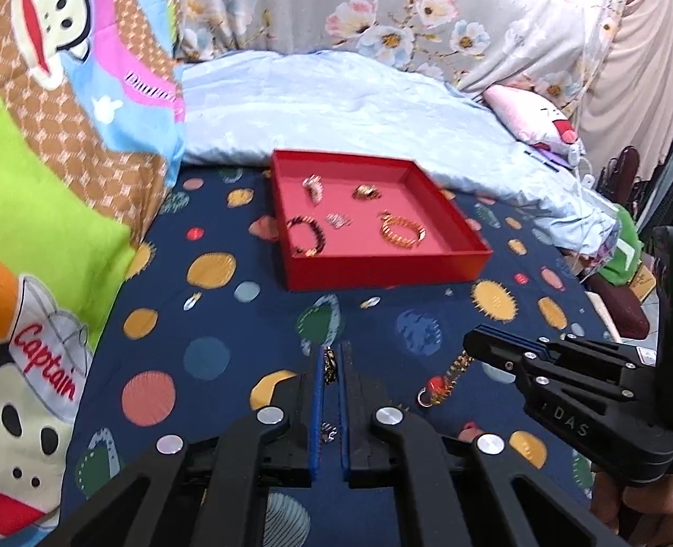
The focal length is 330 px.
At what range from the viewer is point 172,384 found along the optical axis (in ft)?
0.76

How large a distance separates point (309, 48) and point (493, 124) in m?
0.75

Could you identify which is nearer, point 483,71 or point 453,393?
point 453,393

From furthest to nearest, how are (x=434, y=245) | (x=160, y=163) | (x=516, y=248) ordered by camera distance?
(x=516, y=248)
(x=434, y=245)
(x=160, y=163)

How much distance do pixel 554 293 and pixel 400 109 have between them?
2.089ft

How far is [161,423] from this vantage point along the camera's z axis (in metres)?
0.20

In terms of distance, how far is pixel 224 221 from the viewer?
390 millimetres

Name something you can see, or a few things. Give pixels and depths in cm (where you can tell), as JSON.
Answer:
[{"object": "red charm", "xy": [442, 384], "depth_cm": 28.3}, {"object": "planet-print bedsheet", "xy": [200, 315], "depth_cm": 28.5}, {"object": "dark beaded bracelet", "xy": [307, 236]}, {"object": "gold bangle", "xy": [402, 231]}, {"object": "thin gold chain", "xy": [329, 373]}, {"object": "red tray", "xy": [382, 262], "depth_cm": 32.6}]

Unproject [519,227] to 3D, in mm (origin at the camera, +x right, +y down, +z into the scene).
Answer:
(348, -85, 547)

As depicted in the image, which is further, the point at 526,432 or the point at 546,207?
the point at 546,207

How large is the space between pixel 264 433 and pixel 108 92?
0.54 meters

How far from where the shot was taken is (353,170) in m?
0.51

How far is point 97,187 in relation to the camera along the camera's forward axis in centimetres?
28.8

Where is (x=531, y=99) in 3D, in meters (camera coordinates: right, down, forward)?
(0.774, -0.680, 0.991)

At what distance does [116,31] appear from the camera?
38.2 cm

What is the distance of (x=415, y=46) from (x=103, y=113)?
1139 millimetres

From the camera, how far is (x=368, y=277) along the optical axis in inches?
13.35

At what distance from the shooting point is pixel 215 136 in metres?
0.47
